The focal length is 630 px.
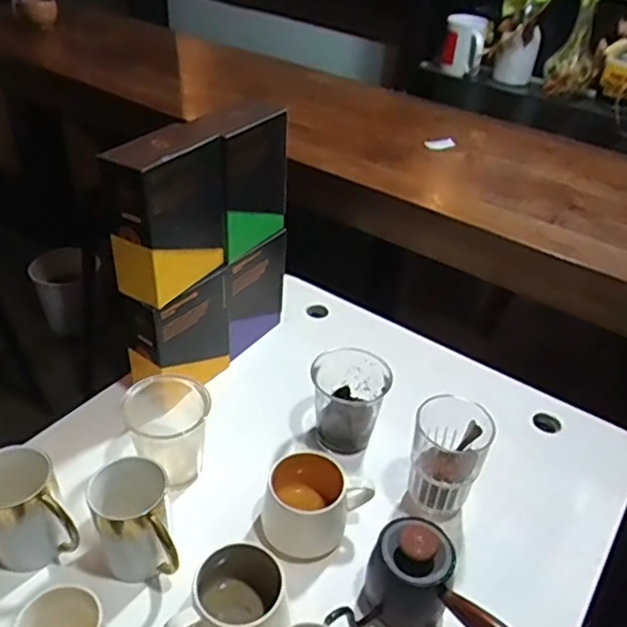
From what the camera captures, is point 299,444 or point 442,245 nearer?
point 299,444

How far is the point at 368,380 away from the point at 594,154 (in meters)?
0.666

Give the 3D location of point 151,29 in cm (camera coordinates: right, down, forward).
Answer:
(-43.2, -75.7, 167.0)

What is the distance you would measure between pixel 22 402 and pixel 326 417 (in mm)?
1640

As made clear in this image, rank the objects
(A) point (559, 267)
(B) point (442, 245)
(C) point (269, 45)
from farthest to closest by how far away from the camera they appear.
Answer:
(C) point (269, 45), (B) point (442, 245), (A) point (559, 267)

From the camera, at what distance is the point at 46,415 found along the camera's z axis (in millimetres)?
2095

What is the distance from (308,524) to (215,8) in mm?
1506

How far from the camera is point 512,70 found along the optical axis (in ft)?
4.247

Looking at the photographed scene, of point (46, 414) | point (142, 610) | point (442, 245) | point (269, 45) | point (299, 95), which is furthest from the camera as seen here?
point (46, 414)

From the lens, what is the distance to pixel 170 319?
71.1cm

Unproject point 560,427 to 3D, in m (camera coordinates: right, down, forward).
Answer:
(0.320, 0.147, 0.811)

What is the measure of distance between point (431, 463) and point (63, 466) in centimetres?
42.8

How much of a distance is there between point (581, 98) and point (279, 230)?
0.716 meters

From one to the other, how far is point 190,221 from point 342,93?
710mm

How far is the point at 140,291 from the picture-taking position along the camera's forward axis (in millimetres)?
682

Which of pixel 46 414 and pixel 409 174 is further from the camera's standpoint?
pixel 46 414

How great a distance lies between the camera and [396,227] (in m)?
0.993

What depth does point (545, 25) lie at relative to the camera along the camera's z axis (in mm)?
1211

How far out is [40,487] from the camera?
59.2 centimetres

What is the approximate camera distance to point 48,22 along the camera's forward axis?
1505 mm

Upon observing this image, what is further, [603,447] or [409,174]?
[409,174]

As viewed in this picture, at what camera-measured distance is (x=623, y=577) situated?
90.3 cm

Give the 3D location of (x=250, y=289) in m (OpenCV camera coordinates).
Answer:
(-0.084, -0.032, 0.836)
